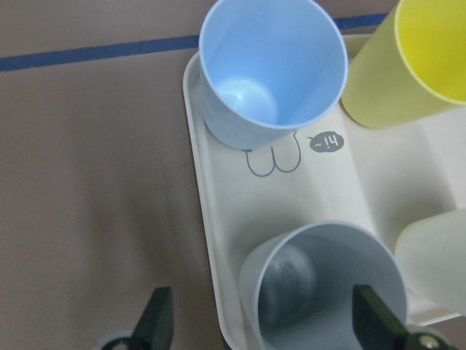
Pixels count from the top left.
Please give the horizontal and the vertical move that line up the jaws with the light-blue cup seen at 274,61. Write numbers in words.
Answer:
right zero inches, up five inches
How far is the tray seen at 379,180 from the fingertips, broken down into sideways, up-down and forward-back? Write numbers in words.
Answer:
right four inches, up two inches, forward four inches
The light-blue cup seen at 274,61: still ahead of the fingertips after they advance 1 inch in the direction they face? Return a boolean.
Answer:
true
